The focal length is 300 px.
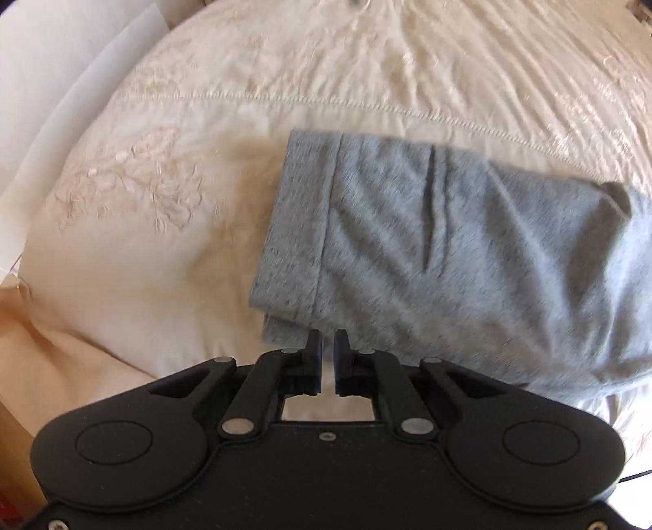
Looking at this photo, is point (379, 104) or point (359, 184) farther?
point (379, 104)

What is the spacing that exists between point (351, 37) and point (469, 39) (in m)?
0.18

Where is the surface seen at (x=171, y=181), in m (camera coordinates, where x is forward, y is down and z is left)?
(0.250, -0.081, 0.152)

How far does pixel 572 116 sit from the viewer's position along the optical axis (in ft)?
0.89

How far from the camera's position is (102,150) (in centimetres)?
26.1

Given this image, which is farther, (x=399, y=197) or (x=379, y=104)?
(x=379, y=104)

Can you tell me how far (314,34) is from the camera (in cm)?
30.9

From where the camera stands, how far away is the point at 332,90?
278 millimetres

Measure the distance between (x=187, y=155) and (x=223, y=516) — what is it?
29.8 centimetres

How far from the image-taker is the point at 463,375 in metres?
0.08

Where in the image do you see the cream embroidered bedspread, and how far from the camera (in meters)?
(162,244), 0.232 meters

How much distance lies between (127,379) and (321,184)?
0.735ft

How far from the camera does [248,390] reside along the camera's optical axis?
74 millimetres

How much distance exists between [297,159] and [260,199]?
0.168ft

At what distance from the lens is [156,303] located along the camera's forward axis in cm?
21.8

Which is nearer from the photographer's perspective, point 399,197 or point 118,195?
point 399,197

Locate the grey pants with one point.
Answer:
(448, 252)

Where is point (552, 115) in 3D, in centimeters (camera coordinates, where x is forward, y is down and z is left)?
(27.1, -19.2, -27.8)

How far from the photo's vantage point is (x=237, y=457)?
50 millimetres
